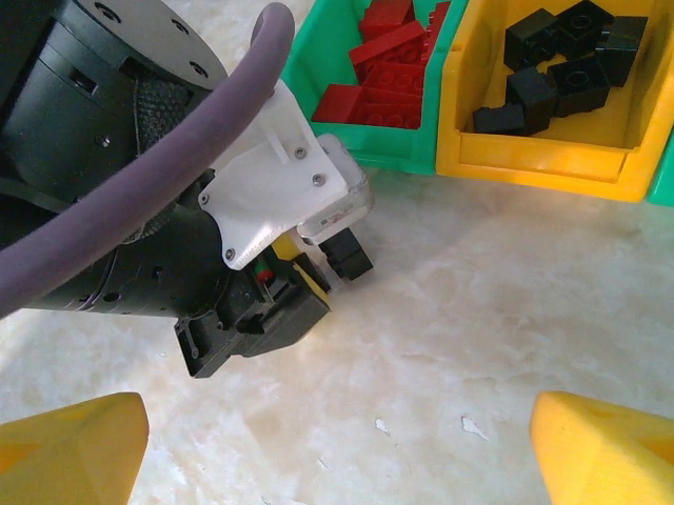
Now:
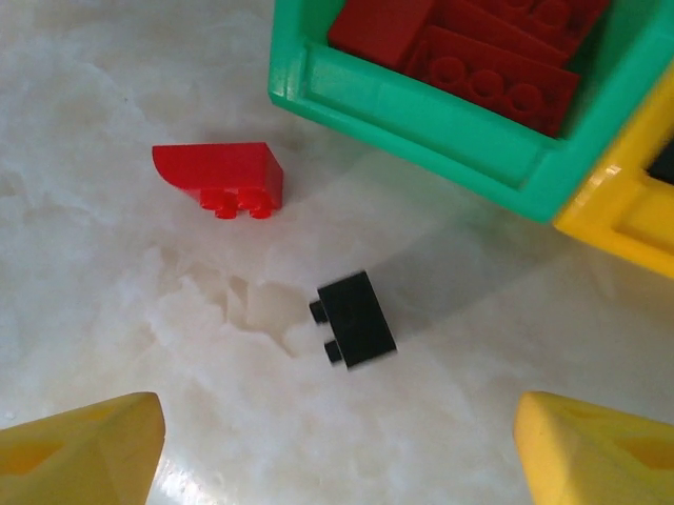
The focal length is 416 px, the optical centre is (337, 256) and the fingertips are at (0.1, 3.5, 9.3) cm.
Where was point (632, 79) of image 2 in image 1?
[435, 92]
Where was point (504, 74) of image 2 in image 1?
[403, 114]
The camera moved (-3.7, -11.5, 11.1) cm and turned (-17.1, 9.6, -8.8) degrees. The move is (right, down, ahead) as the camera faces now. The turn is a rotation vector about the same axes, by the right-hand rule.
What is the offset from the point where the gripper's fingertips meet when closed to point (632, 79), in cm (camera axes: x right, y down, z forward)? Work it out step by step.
Match in image 1: (435, 92)
Lens distortion: small
With the camera's turn undone = (435, 92) rotated by (17.1, -9.6, 8.8) degrees = (412, -51)
Disparity in x = 412 - 632 = -220 px
Pixels from centre = 412 - 337 = 75 px
Depth = (focal length * move right - pixels from centre * move ahead) / disparity = (416 * (-3.7) - 75 * 11.1) / (-220) = (-1539.2 - 832.5) / (-220) = -2371.7 / (-220) = 10.8 cm
Right of the camera ≈ 7.8 cm
Down from the camera ≈ -4.7 cm
From the fingertips = (right, down, depth) - fingertips = (7.8, -4.7, 10.8) - (0.1, 3.5, 9.3) = (7.7, -8.2, 1.5) cm
Between the fingers? no
